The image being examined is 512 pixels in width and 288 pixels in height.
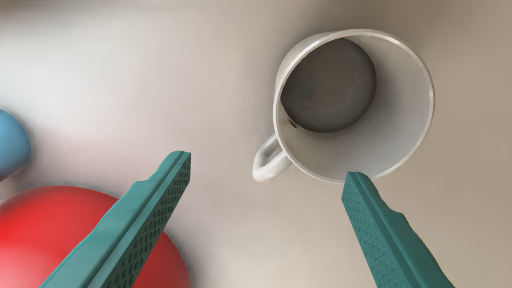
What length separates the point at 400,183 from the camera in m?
0.295

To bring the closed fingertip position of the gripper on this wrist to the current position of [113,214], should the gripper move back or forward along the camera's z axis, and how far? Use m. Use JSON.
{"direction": "back", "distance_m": 0.062}

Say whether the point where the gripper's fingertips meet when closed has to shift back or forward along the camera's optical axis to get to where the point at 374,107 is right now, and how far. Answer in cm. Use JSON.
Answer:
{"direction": "forward", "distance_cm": 9.0}

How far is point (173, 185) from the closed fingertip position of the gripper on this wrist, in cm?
5.2

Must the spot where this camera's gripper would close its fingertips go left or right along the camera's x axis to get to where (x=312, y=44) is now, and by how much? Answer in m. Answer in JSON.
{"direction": "right", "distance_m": 0.024}

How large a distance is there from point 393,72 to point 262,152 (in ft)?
0.362

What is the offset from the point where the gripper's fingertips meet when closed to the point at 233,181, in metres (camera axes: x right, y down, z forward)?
(-0.028, 0.019, 0.136)

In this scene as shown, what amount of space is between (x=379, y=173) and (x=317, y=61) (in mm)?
110

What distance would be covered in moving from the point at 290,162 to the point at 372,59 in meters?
0.115

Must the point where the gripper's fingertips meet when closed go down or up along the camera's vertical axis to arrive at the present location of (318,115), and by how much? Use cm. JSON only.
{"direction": "up", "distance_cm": 4.1}

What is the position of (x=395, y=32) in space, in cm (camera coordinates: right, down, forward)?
(11.1, -8.9, 25.1)

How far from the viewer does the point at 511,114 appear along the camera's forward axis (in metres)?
0.268

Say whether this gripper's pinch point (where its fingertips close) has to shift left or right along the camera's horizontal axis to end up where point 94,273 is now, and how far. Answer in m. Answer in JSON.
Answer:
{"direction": "left", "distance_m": 0.047}

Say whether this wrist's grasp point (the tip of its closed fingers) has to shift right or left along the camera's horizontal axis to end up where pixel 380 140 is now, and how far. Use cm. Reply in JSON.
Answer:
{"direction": "right", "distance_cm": 8.1}

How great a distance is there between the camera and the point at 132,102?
0.282 m

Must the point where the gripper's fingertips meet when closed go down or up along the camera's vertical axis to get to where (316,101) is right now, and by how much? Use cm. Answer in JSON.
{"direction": "up", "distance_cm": 5.3}

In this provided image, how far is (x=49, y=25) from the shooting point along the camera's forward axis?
264mm

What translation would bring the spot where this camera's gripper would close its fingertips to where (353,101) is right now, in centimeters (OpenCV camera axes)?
(7.6, -5.3, 9.8)

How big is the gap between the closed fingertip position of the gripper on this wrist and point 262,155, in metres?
0.079

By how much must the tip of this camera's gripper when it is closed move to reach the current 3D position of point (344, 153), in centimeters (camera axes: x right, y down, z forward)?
(5.9, -1.0, 6.4)
